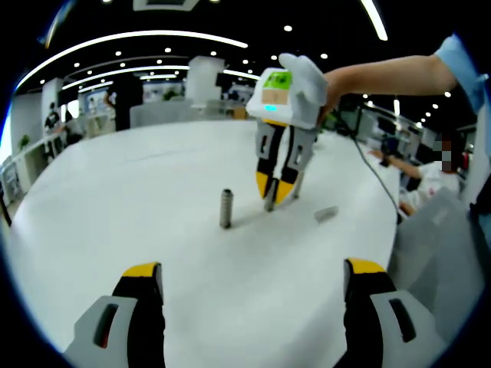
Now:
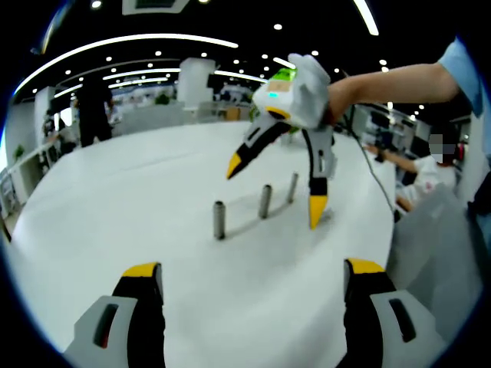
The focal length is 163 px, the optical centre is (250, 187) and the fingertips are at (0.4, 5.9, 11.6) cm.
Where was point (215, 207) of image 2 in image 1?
[223, 195]
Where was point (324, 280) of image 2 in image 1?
[325, 278]
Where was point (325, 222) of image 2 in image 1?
[329, 220]
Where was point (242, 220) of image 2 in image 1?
[247, 211]
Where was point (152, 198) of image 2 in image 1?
[158, 189]
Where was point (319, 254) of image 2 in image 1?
[322, 250]
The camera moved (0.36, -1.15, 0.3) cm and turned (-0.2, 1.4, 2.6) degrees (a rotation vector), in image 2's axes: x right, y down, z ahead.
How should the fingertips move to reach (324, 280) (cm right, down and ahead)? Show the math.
Match in image 1: (325, 278)
Lens distortion: too large to triangulate
Depth by eye ≈ 16.3 cm
Right of the camera ≈ 9.3 cm
Down from the camera ≈ 11.6 cm
From the fingertips = (right, down, depth) − fingertips = (9.3, 11.6, 16.3) − (0.4, 5.9, 11.6) = (8.9, 5.7, 4.7) cm
Would closing now pinch that exact spot? no
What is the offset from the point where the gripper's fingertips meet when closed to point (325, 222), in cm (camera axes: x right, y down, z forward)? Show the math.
Match in image 1: (329, 220)
Lens distortion: small
With the camera's turn undone = (329, 220) rotated by (0.2, -1.4, -2.6) degrees = (325, 216)
Shift in y = 216 − 222 = -6 px, too small to triangulate
Depth by eye ≈ 26.3 cm
Right of the camera ≈ 13.3 cm
Down from the camera ≈ 6.2 cm
From the fingertips = (right, down, depth) − fingertips = (13.3, 6.2, 26.3) − (0.4, 5.9, 11.6) = (12.9, 0.3, 14.7) cm
Would closing now pinch that exact spot? no
